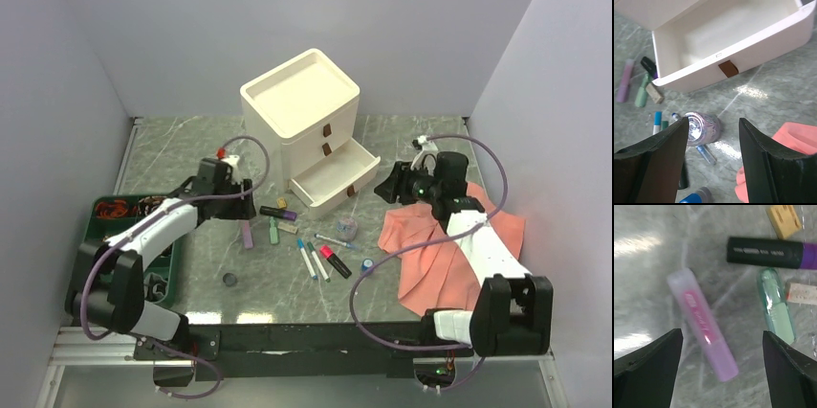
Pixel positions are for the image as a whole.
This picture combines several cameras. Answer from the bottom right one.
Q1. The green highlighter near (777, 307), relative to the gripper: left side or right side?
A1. right

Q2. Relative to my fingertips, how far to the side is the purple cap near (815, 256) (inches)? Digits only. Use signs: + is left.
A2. -4

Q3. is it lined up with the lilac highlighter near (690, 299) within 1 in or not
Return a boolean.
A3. false

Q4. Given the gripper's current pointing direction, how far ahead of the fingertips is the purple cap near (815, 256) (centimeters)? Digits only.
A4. 10

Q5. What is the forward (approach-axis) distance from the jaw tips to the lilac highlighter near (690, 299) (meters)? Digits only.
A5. 0.05

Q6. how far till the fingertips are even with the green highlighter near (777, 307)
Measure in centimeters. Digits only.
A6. 6

